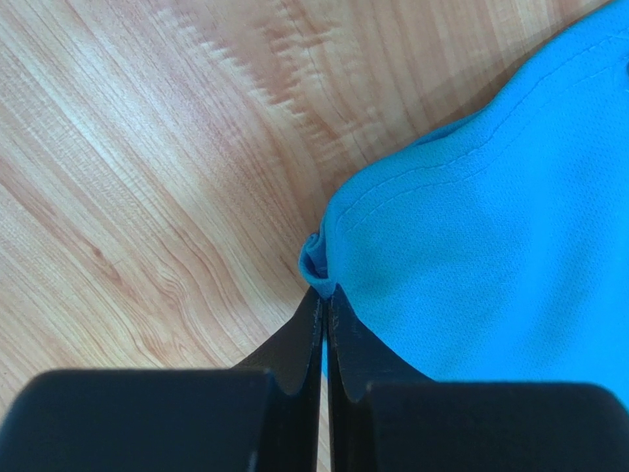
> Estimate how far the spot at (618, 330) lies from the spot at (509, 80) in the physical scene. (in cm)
roughly 11.4 cm
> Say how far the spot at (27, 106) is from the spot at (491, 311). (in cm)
roughly 16.4 cm
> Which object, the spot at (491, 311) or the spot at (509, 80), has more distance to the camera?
the spot at (491, 311)
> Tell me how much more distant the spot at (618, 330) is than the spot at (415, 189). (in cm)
roughly 2.9 cm
